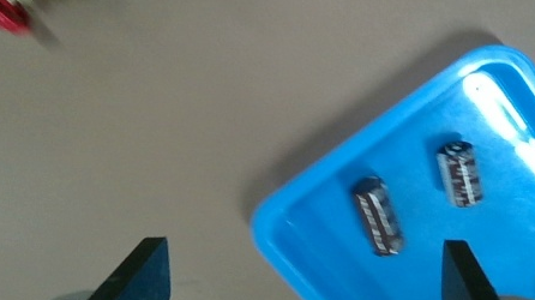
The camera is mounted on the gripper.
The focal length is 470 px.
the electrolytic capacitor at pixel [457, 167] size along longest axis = 5.3 cm
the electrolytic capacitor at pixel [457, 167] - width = 2.7 cm
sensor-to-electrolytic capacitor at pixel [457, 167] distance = 36.5 cm
